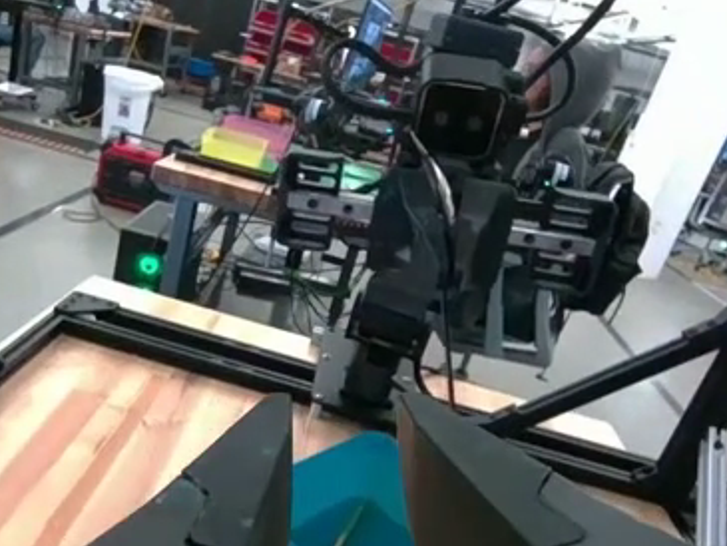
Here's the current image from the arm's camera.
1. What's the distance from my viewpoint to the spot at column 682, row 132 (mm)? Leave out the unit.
4961
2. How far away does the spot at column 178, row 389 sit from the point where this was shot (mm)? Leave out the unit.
687
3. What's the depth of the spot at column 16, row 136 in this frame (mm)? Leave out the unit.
4835
